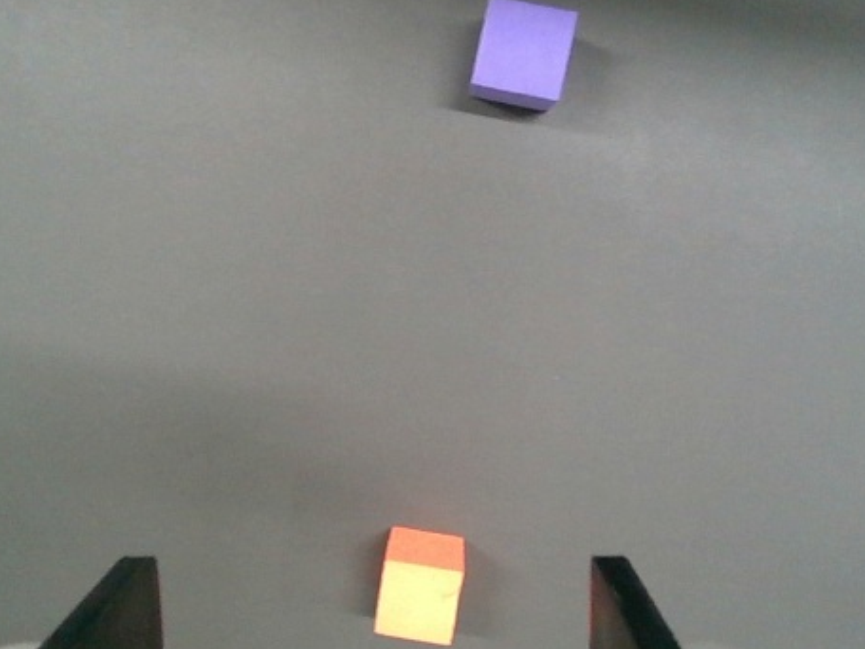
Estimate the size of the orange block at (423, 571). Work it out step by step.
True size ~ 8.3 cm
Endpoints: (412, 638), (430, 531)
Size in the image = sqrt((430 - 412)**2 + (638 - 531)**2) = 109 px
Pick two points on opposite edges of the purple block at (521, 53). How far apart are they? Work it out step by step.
True size ~ 6.1 cm
Endpoints: (478, 44), (565, 63)
Size in the image = sqrt((565 - 478)**2 + (63 - 44)**2) = 89 px
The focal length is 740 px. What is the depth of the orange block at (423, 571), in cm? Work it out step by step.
Distance = focal length * true size / size in the image = 740 * 8.3 / 109 = 56.3 cm
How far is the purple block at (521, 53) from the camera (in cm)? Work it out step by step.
Distance = focal length * true size / size in the image = 740 * 6.1 / 89 = 50.7 cm
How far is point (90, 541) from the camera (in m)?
0.637
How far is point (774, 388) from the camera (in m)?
0.580
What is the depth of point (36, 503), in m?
0.636
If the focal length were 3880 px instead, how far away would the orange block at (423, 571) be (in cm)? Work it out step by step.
Distance = focal length * true size / size in the image = 3880 * 8.3 / 109 = 295.4 cm
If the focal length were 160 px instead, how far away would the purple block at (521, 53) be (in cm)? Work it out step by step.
Distance = focal length * true size / size in the image = 160 * 6.1 / 89 = 11.0 cm
